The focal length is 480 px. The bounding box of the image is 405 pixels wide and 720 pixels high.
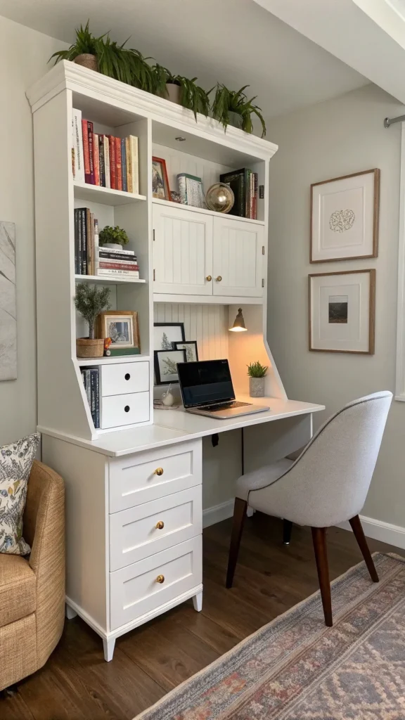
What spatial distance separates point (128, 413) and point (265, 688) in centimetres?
114

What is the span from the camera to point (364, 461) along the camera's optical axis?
2025 millimetres

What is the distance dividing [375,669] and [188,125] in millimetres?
2402

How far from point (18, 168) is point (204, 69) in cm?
114

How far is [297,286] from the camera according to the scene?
123 inches

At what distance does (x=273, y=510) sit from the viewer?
2.14 m

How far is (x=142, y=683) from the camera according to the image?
1.70 meters

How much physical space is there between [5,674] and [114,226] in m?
1.83

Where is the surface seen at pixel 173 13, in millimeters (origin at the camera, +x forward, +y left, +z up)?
(2037, 123, 1456)

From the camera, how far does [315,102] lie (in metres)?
2.93

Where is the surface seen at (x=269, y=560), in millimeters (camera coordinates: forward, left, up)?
(2574, -357, -1063)

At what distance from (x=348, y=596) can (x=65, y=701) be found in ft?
4.19

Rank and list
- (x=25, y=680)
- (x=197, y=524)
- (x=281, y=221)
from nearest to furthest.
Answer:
(x=25, y=680) < (x=197, y=524) < (x=281, y=221)

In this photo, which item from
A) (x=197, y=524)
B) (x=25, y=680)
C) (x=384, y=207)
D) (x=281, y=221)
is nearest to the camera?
(x=25, y=680)

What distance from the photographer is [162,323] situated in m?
2.68

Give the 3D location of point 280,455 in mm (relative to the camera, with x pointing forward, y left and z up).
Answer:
(2875, -465, -565)

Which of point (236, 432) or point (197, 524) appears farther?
point (236, 432)

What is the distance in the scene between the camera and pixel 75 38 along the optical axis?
2.19 meters

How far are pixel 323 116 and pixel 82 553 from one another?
2.72 m

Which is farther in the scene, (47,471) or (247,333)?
(247,333)

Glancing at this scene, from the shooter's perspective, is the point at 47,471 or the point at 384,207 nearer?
the point at 47,471

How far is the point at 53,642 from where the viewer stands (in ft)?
5.87

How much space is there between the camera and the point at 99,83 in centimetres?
191
